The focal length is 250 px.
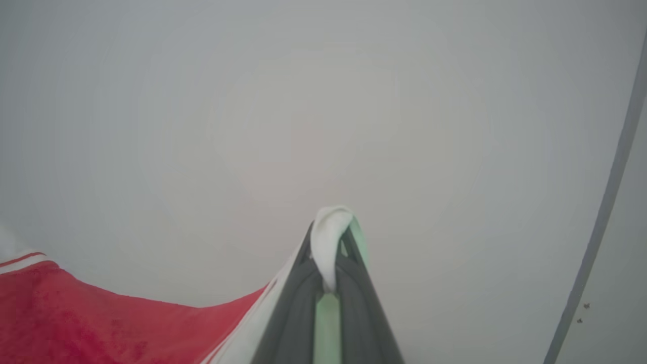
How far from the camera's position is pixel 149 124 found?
457 millimetres

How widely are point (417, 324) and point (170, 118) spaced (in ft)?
1.953

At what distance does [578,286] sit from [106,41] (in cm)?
96.4

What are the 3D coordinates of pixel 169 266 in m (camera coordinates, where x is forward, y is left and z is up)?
(0.551, 0.342, -0.193)

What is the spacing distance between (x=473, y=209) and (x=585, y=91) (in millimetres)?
222

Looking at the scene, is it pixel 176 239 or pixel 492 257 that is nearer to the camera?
pixel 492 257

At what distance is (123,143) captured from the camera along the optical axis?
1.573 ft

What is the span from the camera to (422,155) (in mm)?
389

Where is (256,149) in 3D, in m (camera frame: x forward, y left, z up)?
(0.432, 0.116, 0.052)

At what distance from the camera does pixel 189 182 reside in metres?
0.475

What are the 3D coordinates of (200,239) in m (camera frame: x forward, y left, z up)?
(0.512, 0.252, -0.123)

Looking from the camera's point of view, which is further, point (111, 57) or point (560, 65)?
point (111, 57)

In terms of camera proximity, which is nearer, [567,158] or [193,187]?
[567,158]

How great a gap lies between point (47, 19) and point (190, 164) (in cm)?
36.8

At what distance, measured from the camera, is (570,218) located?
37.4 cm

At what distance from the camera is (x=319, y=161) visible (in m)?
0.416

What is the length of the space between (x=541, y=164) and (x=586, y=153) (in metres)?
0.062

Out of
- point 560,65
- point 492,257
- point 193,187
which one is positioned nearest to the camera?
point 560,65

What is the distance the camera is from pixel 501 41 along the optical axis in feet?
1.118

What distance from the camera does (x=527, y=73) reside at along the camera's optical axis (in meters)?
0.344

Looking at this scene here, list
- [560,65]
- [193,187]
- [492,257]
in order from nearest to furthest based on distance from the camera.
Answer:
[560,65], [492,257], [193,187]

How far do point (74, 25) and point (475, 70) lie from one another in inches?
27.13

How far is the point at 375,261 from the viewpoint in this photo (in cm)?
45.2
